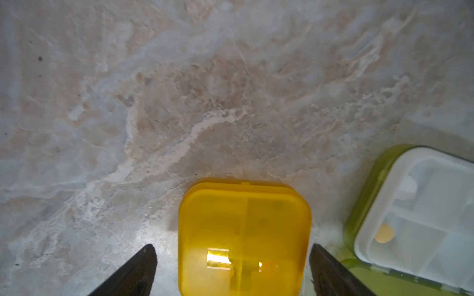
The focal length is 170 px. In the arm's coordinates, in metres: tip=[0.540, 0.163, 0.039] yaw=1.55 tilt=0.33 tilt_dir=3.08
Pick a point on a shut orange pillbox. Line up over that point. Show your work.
Shut orange pillbox: at (243, 230)
Going straight down, the gripper lands at: (230, 249)
Offset right in the picture: about 0.007 m
Offset up in the picture: about 0.011 m
Picture right, in the arm's axes = (cos(yaw), sin(yaw)) = (cos(1.55), sin(1.55)) = (0.021, 1.000)
Picture up, in the arm's axes = (-sin(yaw), cos(yaw)) = (-1.000, 0.021)
Move = offset right * picture right + offset up * picture up = 0.007 * (0.021, 1.000) + 0.011 * (-1.000, 0.021) = (-0.011, 0.007) m
Goal = tip + move = (0.540, 0.163) + (-0.011, 0.007) = (0.529, 0.170) m
Distance to move = sqrt((-0.011)^2 + 0.007^2) = 0.013 m
Lined up already (within 0.02 m)? 0.013 < 0.02, so yes
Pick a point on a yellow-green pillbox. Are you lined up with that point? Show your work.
Yellow-green pillbox: at (415, 218)
Going straight down, the gripper lands at: (230, 249)
Offset right in the picture: about 0.106 m
Offset up in the picture: about 0.019 m
Picture right, in the arm's axes = (cos(yaw), sin(yaw)) = (cos(1.55), sin(1.55)) = (0.021, 1.000)
Picture up, in the arm's axes = (-sin(yaw), cos(yaw)) = (-1.000, 0.021)
Move = offset right * picture right + offset up * picture up = 0.106 * (0.021, 1.000) + 0.019 * (-1.000, 0.021) = (-0.017, 0.106) m
Goal = tip + move = (0.540, 0.163) + (-0.017, 0.106) = (0.523, 0.269) m
Distance to move = sqrt((-0.017)^2 + 0.106^2) = 0.107 m
Lined up (within 0.02 m)? 0.107 >= 0.02, so no
